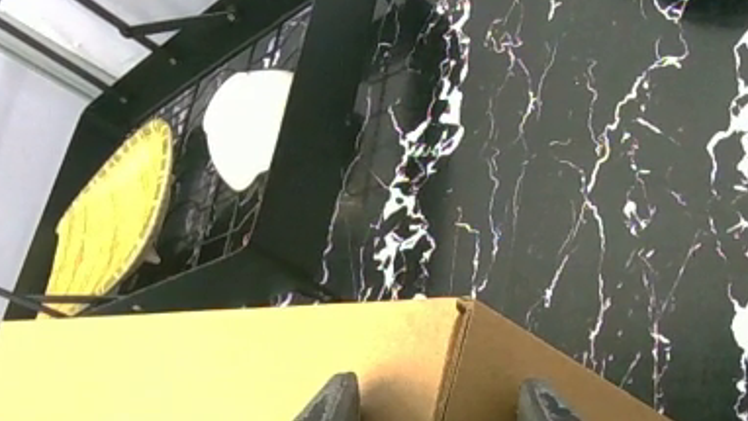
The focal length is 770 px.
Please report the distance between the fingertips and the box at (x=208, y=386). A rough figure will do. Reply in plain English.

Measured from the fingertips, the box at (x=208, y=386) is 0.07 metres away.

